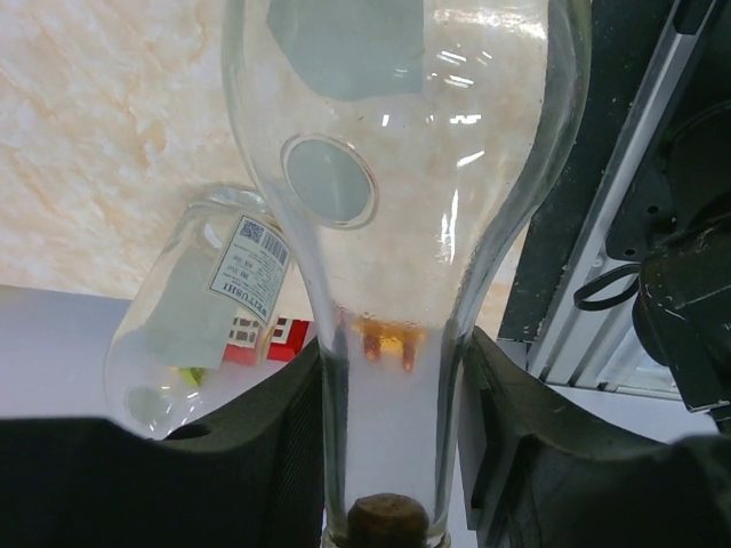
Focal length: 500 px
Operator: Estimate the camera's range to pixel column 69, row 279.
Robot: 50.5 cm
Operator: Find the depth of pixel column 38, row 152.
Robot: 36.5 cm
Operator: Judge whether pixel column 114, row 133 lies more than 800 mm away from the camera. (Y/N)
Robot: N
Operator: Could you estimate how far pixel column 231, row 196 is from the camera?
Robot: 35.3 cm
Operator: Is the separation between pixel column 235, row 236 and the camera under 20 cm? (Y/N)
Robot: N
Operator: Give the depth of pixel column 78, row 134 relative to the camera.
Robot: 34.3 cm
